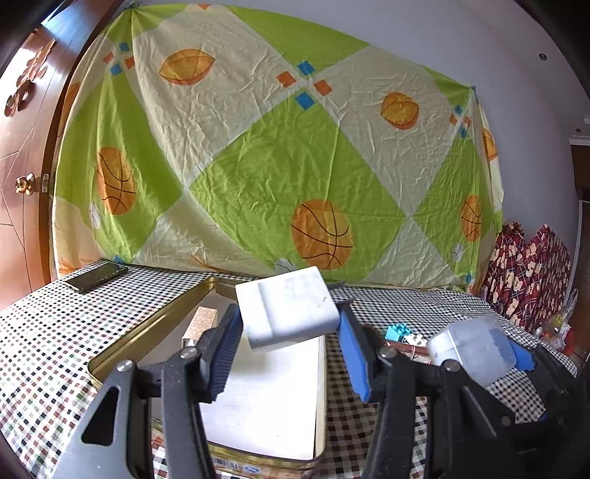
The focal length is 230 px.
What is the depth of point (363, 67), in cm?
42.8
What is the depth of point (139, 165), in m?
0.406
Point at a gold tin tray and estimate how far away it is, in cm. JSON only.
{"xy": [134, 345], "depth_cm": 18.1}
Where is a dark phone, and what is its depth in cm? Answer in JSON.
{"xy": [97, 273], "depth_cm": 36.1}
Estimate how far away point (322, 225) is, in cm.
50.2
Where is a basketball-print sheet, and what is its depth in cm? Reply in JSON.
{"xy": [226, 138], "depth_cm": 42.4}
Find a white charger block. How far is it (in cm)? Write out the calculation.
Location: (290, 308)
Opposite edges: (242, 320), (331, 299)
Apparent size = √((331 − 242)² + (320 − 299)²) = 91 px
True size ≈ 4.6 cm
Distance from the camera = focal length × true size / apparent size = 230 × 4.6 / 91 = 11.6 cm
